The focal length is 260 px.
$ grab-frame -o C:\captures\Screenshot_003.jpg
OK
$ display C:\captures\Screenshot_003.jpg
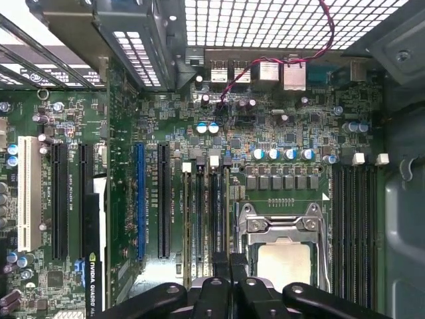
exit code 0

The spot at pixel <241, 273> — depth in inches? Approx. 4.9 inches
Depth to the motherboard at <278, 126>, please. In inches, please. Approx. 8.6 inches
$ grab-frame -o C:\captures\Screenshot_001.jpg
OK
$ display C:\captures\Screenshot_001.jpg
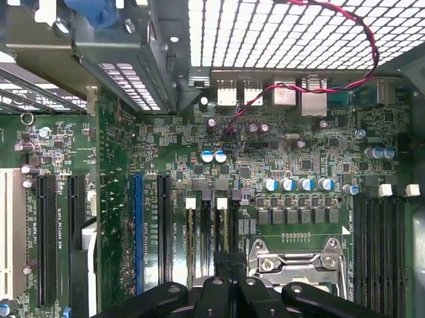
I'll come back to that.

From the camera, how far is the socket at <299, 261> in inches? Approx. 7.5 inches
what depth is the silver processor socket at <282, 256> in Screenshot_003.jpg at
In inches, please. Approx. 8.3 inches
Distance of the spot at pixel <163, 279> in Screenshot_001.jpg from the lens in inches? Approx. 7.3 inches
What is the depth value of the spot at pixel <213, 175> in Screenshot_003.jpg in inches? Approx. 8.3 inches
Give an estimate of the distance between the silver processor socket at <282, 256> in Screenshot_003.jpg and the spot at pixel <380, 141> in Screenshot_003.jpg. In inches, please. Approx. 5.1 inches
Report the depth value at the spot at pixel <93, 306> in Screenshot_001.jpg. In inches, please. Approx. 4.6 inches
